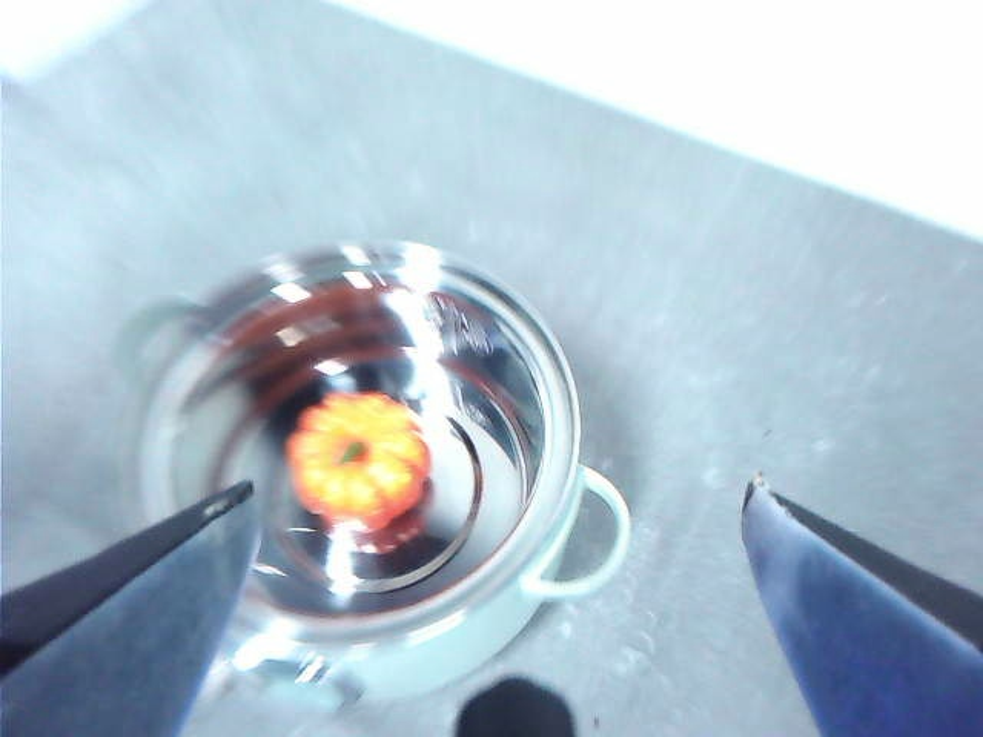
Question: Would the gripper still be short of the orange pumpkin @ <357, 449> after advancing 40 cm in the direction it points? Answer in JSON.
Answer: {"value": false}

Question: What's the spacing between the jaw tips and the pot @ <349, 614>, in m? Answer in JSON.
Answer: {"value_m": 0.211}

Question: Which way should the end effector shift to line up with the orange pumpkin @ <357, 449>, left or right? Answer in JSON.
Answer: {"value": "left"}

